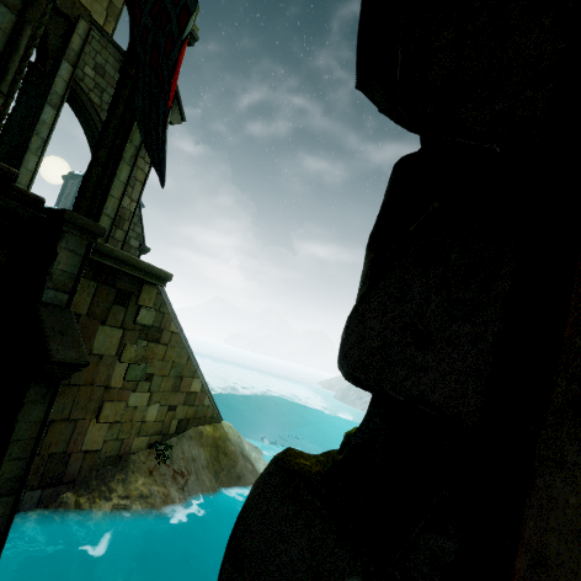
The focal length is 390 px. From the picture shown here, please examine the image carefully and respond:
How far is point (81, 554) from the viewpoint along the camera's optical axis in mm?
6794

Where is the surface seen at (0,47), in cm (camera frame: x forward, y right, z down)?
(748, -532, -444)

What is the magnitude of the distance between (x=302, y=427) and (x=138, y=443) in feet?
121

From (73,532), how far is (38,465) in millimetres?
1381

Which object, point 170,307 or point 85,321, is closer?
point 85,321

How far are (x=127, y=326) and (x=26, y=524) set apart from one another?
3887 mm

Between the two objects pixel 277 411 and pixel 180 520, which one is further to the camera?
pixel 277 411

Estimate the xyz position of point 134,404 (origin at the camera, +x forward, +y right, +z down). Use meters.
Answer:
(9.06, -3.57, 2.67)

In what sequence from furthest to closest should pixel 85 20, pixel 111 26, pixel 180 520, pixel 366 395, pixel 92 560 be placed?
pixel 366 395
pixel 111 26
pixel 85 20
pixel 180 520
pixel 92 560

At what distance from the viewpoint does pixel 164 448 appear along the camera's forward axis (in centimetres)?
993

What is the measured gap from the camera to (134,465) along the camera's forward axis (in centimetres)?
909

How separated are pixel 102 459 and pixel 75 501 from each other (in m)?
0.93

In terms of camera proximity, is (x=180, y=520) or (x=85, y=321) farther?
(x=180, y=520)

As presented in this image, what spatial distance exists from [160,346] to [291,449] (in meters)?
7.35

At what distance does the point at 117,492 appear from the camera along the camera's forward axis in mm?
8359

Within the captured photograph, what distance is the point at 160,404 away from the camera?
9.84m

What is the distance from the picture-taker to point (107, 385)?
27.1ft

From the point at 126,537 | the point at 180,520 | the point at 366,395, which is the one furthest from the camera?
the point at 366,395

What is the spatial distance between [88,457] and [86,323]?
290 centimetres

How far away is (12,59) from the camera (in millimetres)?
7700

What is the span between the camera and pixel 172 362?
9.99 m

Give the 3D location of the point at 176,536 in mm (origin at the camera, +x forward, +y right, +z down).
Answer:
(8166, -2375, 5218)

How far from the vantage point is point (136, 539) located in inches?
300
